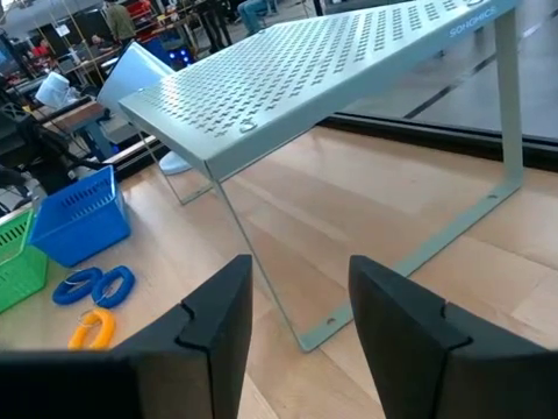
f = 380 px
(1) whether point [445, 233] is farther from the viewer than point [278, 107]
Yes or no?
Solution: Yes
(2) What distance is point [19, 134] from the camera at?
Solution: 21.5 inches
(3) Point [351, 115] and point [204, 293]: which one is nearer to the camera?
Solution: Point [204, 293]
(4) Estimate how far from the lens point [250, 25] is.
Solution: 190.8 inches
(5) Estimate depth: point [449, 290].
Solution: 10.1 inches
